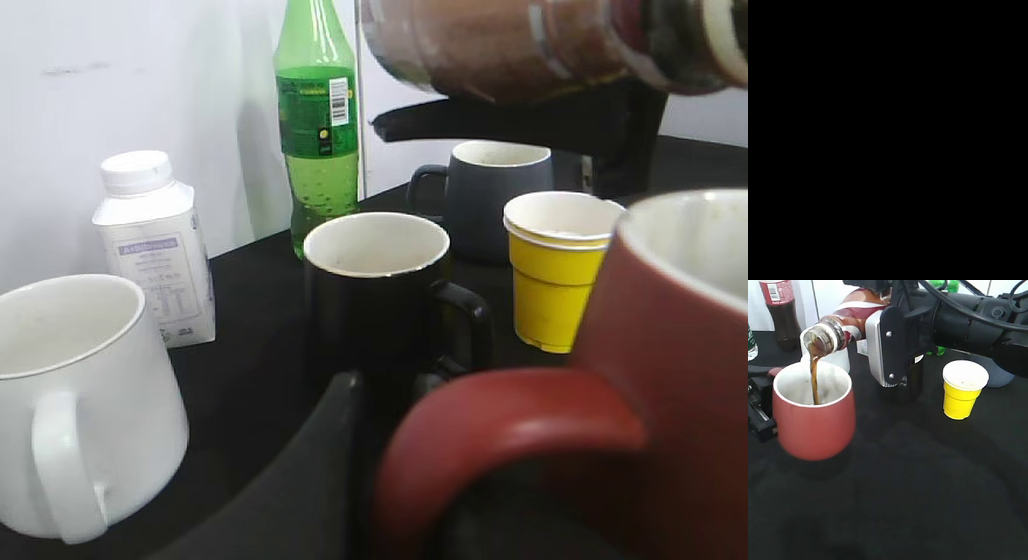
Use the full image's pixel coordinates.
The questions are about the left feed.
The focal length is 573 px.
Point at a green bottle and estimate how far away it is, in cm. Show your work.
Pixel: (313, 116)
Endpoints: (281, 130), (358, 124)
Apparent size = √((358 - 281)² + (130 - 124)²) = 77 px
True size ≈ 5.9 cm
Depth = focal length × true size / apparent size = 573 × 5.9 / 77 = 43.9 cm
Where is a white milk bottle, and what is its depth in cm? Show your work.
Pixel: (154, 245)
Endpoints: (132, 152), (171, 348)
Apparent size = √((171 - 132)² + (348 - 152)²) = 200 px
True size ≈ 12.5 cm
Depth = focal length × true size / apparent size = 573 × 12.5 / 200 = 35.8 cm
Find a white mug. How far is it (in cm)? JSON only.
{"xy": [70, 398], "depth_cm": 22.1}
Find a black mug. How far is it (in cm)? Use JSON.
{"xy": [374, 303], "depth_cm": 28.6}
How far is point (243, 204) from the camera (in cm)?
50.7
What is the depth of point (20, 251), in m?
0.39
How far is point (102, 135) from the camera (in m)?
0.41
